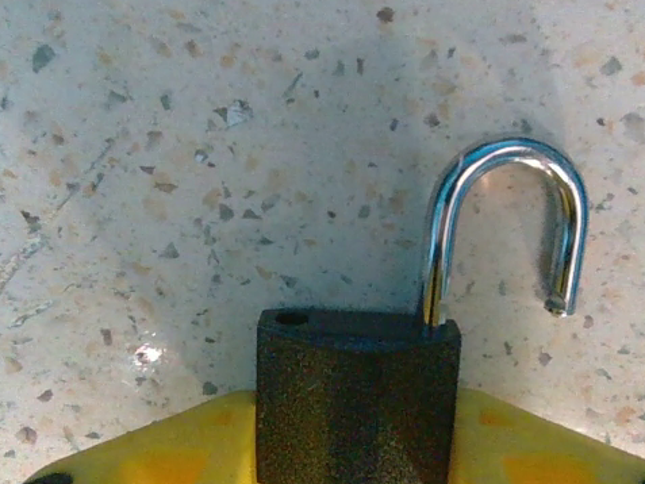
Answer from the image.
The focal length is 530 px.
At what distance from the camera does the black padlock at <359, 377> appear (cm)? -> 7.7 cm
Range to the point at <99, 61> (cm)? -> 8.3 cm
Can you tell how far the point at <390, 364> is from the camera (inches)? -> 3.0 in
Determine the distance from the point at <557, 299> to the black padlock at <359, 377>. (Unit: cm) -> 3.7 cm
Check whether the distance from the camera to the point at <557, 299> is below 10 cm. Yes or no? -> Yes
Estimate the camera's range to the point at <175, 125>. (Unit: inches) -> 3.3 in
